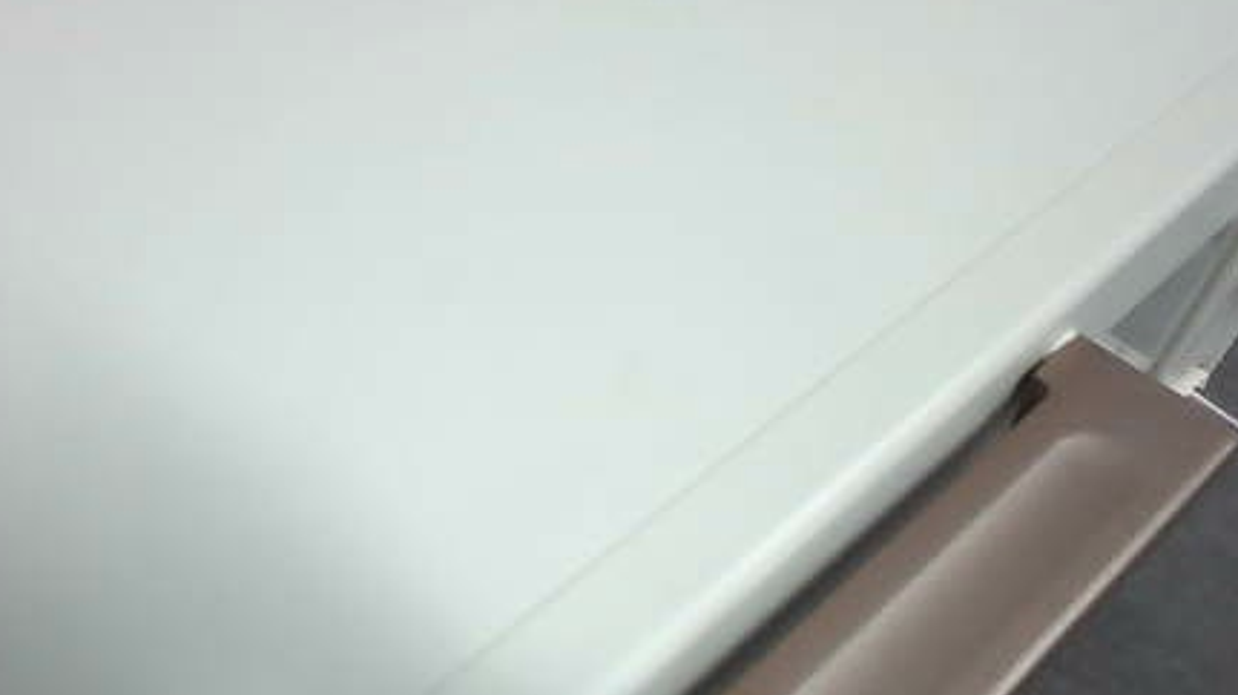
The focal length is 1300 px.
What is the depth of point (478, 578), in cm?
13.6
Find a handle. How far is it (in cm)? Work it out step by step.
Location: (949, 624)
Edges: (899, 527), (1033, 665)
Size in pixels = sqrt((1033 - 899)^2 + (665 - 527)^2) = 192 px
Real size: about 2.3 cm
Depth = focal length * real size / size in pixels = 1300 * 2.3 / 192 = 15.6 cm
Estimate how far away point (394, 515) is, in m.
0.139
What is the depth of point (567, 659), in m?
0.131
